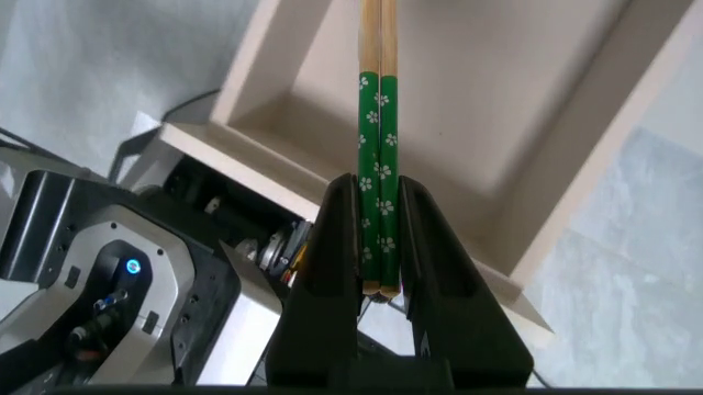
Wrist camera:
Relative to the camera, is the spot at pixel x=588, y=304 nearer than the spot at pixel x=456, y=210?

no

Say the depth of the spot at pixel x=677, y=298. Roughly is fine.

78 centimetres

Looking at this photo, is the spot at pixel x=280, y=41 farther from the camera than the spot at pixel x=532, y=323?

yes

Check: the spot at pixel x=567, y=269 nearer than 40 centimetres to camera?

no

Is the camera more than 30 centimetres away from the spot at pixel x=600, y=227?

yes

